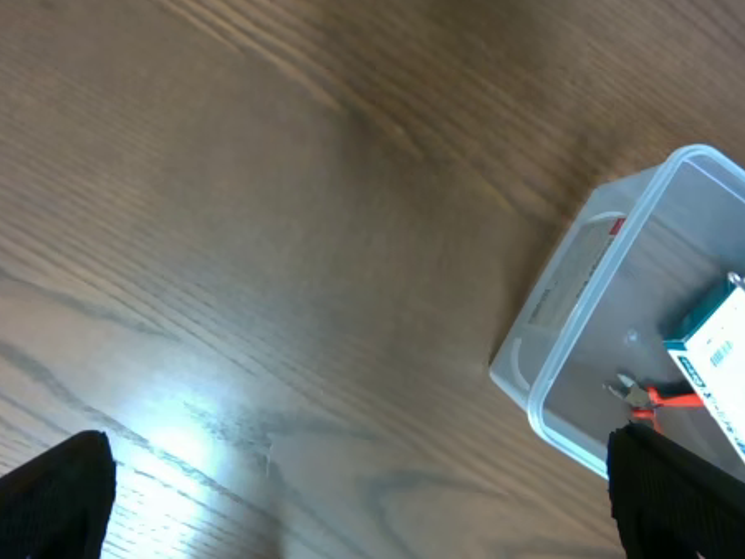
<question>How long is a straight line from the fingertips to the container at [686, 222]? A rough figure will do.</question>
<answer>38 centimetres</answer>
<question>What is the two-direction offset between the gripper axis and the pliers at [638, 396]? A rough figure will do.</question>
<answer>Right: 19 centimetres / down: 19 centimetres</answer>
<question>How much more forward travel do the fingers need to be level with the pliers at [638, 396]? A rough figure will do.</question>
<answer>24 centimetres</answer>
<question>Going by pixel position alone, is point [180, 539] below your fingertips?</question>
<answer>Yes</answer>
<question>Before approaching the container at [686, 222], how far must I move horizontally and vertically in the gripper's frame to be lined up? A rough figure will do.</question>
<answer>Right: 23 centimetres / down: 8 centimetres</answer>
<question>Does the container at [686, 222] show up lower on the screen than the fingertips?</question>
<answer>No</answer>
